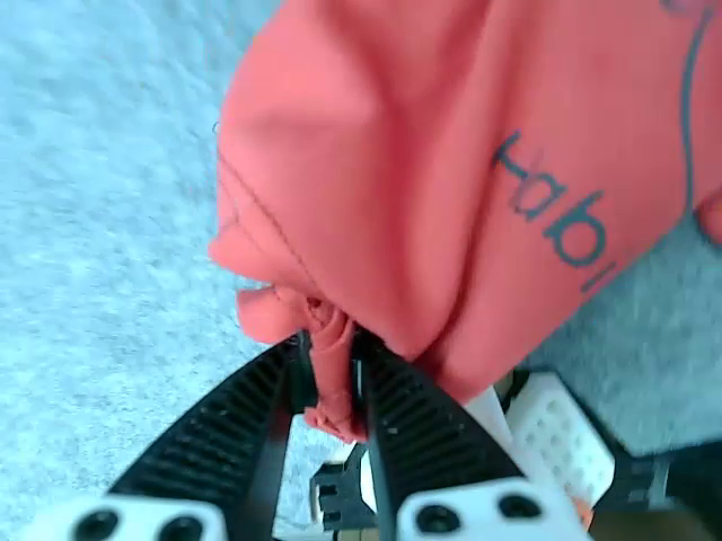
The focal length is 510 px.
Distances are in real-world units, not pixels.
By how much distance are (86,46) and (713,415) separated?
296mm

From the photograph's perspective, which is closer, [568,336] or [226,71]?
[226,71]

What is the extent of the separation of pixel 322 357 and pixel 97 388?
163 millimetres

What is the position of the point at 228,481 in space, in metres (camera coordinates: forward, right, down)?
(0.083, -0.019, 0.035)

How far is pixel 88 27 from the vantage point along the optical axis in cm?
17.8

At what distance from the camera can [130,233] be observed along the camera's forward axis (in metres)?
0.21

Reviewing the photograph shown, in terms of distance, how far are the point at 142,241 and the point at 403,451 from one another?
0.508 ft

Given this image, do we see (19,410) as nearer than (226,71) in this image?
No

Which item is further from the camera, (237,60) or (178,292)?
(178,292)

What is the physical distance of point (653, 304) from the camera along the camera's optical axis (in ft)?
0.69

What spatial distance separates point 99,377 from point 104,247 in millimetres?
64

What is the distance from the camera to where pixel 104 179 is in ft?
0.65

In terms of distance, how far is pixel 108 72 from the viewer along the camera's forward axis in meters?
0.18

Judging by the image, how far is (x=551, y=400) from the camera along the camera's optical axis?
0.20 meters

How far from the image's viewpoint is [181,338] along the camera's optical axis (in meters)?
0.22

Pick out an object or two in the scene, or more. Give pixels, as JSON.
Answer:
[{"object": "red shirt", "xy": [451, 191]}]

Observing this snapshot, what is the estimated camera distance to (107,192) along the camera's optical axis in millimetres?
200

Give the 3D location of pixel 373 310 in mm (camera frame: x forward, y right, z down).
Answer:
(126, 7, 11)
